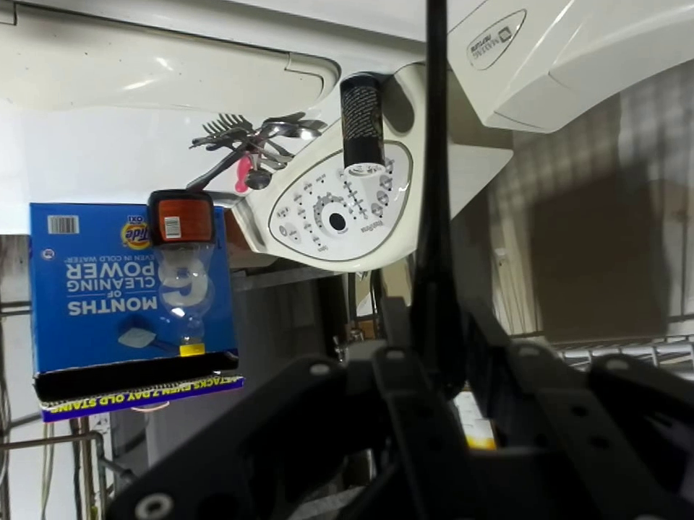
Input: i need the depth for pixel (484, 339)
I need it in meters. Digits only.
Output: 0.141
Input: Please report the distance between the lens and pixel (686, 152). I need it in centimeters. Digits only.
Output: 64.2
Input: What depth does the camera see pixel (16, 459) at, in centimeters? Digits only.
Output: 162.0
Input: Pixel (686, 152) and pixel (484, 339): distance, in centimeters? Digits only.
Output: 64.0
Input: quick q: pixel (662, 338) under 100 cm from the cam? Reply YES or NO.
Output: YES
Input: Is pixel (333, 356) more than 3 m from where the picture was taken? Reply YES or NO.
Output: NO
